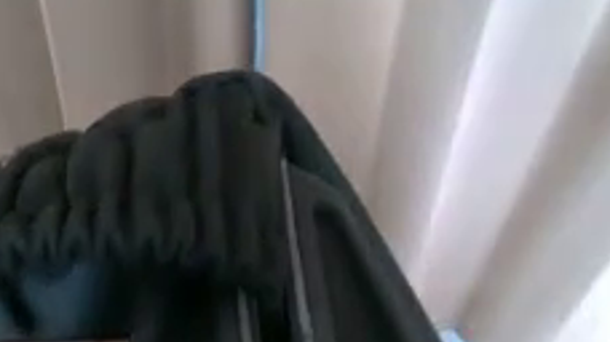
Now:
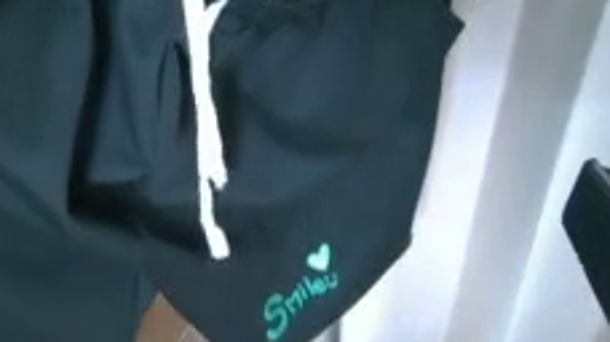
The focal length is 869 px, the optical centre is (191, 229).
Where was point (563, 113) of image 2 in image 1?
out of view
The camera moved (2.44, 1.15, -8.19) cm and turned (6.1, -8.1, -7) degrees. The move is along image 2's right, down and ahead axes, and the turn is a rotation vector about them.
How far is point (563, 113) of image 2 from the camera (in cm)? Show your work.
In image 1: out of view, so can't triangulate
Depth ≈ 70.6 cm
